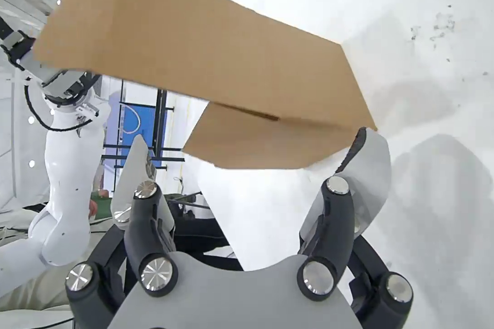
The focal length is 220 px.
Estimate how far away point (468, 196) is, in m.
0.10
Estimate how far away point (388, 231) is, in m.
0.13
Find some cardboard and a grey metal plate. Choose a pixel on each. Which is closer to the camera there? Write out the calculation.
Cardboard: at (282, 90), depth ≈ 12.1 cm
Grey metal plate: at (236, 321), depth ≈ 5.0 cm
Compare the depths: 5.0 < 12.1
Answer: grey metal plate
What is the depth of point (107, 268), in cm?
7.6
